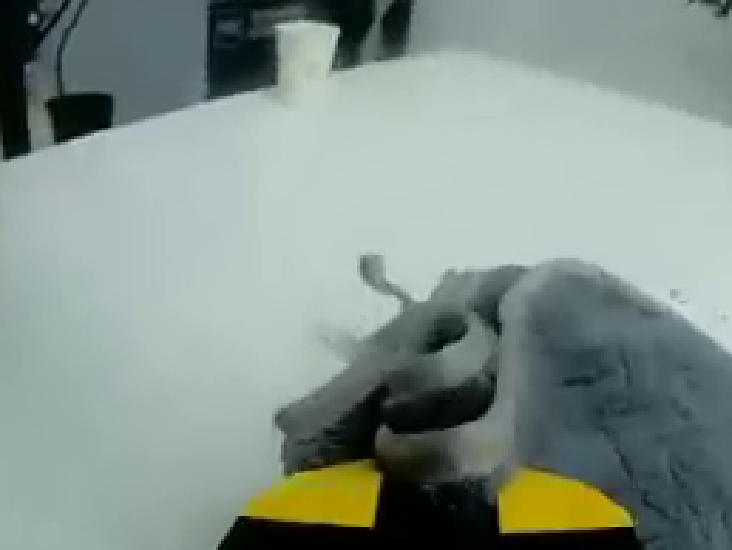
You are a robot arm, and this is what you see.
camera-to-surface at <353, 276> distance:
37.5 centimeters
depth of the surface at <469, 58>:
94.1 centimeters
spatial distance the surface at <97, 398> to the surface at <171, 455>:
5.1 centimeters
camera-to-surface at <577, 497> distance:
9.0 centimeters
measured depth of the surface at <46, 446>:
23.3 centimeters
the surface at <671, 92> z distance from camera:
223.2 centimeters
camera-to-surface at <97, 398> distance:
26.3 centimeters
